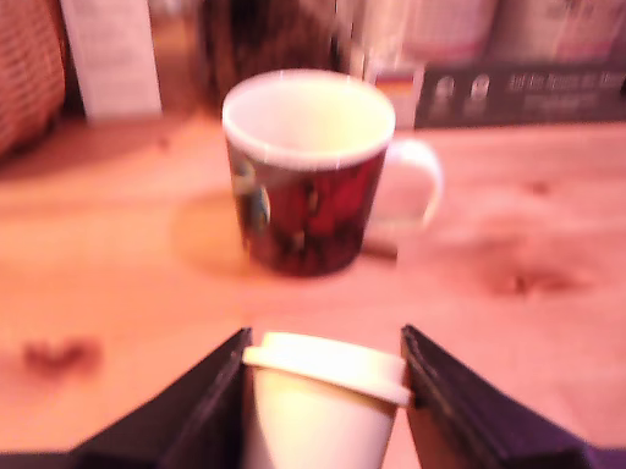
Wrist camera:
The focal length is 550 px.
[INFO] coffee cup visible: Yes
[INFO] point (594, 296) distance from lens: 0.29 m
[INFO] pine table (x, y): (592, 242)
[INFO] depth to point (18, 189): 0.33 m
